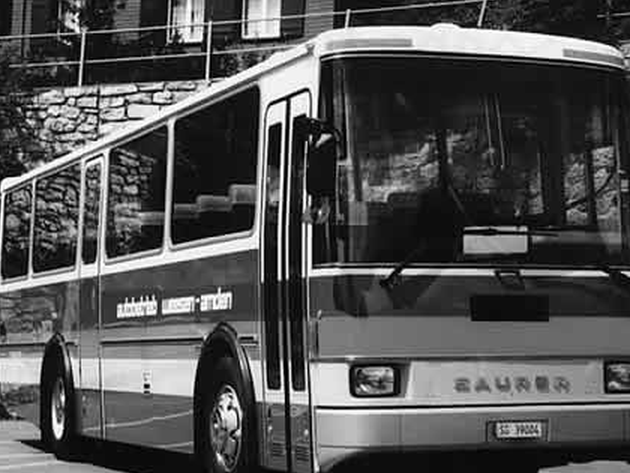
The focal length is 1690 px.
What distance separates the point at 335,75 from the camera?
34.2 feet

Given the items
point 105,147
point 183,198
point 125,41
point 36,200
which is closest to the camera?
point 183,198

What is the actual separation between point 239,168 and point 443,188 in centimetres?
207

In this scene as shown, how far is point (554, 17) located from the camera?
2607 centimetres

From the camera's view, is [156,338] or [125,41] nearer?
[156,338]

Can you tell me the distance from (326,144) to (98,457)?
7804 millimetres

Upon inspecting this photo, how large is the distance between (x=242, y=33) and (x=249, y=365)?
98.5 ft

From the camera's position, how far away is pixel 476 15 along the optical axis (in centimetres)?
2886

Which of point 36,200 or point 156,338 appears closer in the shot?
point 156,338

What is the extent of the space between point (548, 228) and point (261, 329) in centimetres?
204

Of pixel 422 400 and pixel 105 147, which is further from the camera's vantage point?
pixel 105 147

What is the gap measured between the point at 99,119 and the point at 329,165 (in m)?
20.8

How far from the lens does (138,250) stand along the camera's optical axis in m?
14.1

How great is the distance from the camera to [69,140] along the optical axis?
30567mm

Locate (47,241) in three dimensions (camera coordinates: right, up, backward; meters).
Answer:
(-2.79, -0.05, -17.58)

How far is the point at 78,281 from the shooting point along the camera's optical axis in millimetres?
15939

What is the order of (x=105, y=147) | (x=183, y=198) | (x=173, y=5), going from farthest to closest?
1. (x=173, y=5)
2. (x=105, y=147)
3. (x=183, y=198)

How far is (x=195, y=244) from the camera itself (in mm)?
12593

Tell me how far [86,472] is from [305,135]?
558 cm

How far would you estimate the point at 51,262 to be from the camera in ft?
56.8

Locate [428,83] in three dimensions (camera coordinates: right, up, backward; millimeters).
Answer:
(704, 952, -10488)

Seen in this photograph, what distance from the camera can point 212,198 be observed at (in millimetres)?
12288

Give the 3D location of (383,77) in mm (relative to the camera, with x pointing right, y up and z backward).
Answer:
(421, 982, -10412)
